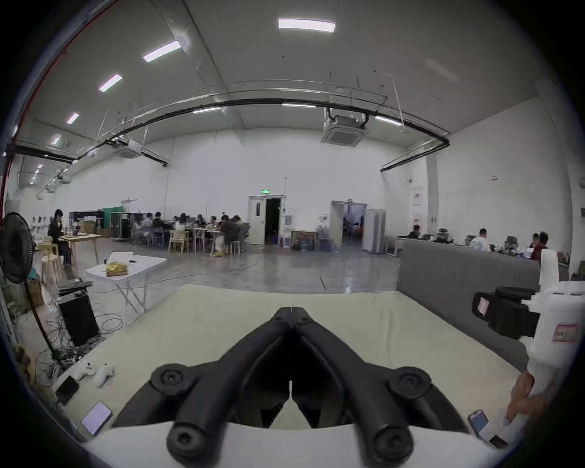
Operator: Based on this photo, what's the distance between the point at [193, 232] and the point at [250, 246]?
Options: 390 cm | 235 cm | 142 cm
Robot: 235 cm
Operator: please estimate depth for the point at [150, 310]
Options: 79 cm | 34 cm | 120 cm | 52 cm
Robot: 79 cm
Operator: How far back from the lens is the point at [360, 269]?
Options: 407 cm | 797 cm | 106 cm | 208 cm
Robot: 407 cm
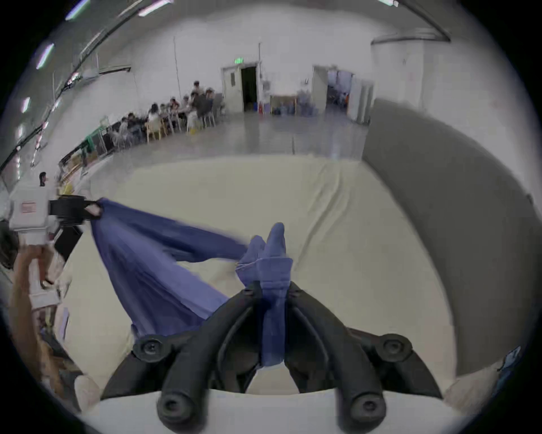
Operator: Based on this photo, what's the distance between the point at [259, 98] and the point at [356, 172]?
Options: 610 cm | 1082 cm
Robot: 610 cm
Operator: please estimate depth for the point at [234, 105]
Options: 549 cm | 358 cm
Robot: 549 cm
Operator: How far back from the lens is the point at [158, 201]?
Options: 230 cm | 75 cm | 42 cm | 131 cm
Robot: 75 cm
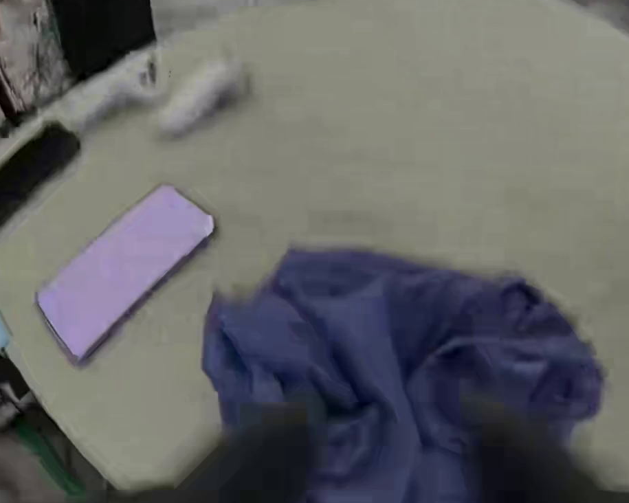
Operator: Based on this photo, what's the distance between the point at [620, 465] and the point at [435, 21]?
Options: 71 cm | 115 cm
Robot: 71 cm
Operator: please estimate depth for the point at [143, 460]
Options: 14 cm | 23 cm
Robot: 23 cm
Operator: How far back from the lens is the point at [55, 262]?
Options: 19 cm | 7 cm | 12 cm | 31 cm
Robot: 31 cm
